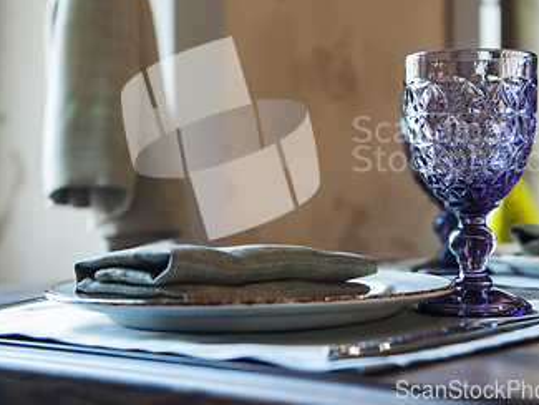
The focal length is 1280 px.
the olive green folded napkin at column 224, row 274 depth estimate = 79.8 cm.
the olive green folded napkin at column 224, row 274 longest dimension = 19.0 cm.
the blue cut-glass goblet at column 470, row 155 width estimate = 8.1 cm.
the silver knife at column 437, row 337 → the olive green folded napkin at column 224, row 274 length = 14.0 cm.
